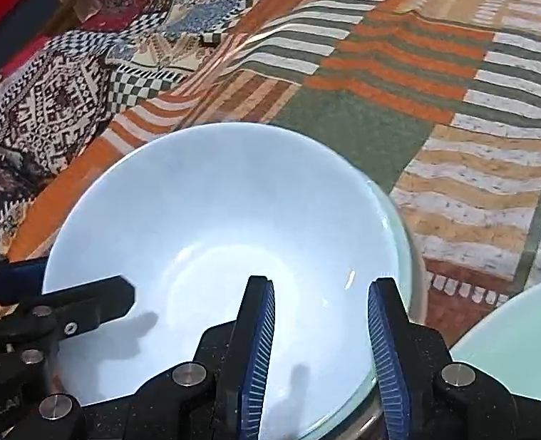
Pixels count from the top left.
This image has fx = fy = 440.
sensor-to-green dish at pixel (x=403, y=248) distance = 145 mm
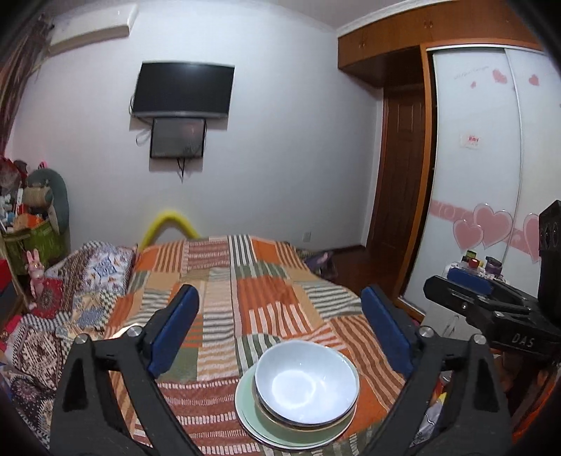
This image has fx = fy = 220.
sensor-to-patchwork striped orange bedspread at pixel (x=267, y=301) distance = 551 mm
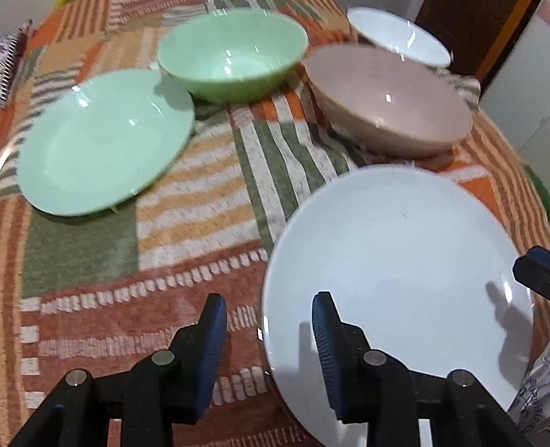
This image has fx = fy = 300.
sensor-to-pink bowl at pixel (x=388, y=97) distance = 267 mm
